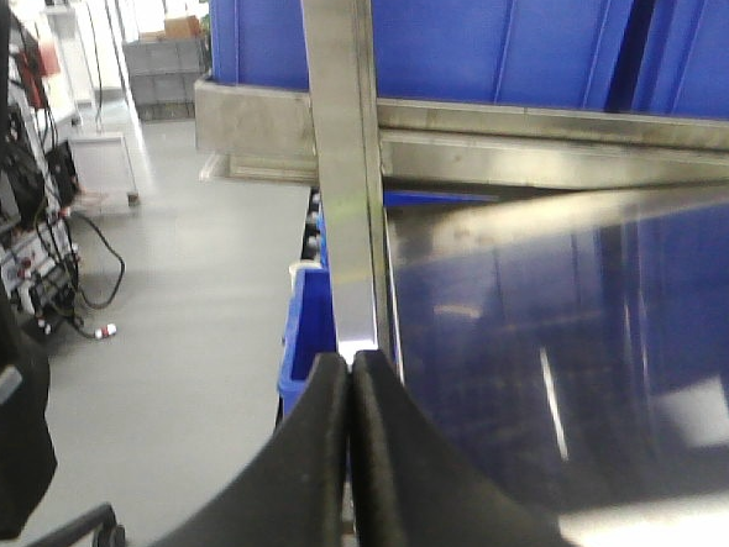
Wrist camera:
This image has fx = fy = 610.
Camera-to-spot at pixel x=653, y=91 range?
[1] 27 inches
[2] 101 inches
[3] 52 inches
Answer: 1
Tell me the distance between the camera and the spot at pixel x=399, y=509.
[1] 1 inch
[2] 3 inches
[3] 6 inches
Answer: 2
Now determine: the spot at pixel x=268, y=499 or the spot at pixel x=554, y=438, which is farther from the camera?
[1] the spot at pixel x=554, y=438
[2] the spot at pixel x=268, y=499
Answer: 1
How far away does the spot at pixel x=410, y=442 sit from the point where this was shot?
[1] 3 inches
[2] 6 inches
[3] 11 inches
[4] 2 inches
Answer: 1
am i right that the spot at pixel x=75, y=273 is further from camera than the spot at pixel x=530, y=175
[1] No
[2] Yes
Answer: 2
